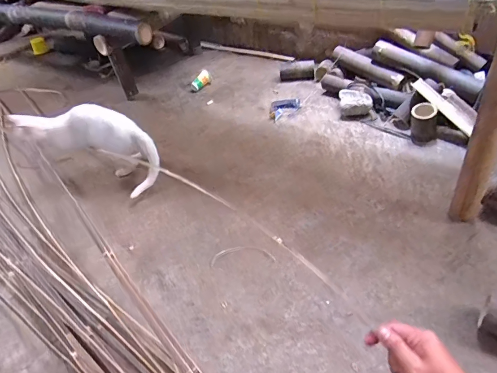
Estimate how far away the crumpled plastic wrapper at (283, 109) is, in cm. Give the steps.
Endpoints: (269, 115), (300, 100)
Physical size ≈ 13.5 cm
Size in the image = √((300 - 269)² + (115 - 100)²) = 34 px
Focal length ≈ 360 px
Depth = focal length · physical size / size in the image = 360 · 13.5 / 34 = 142.9 cm
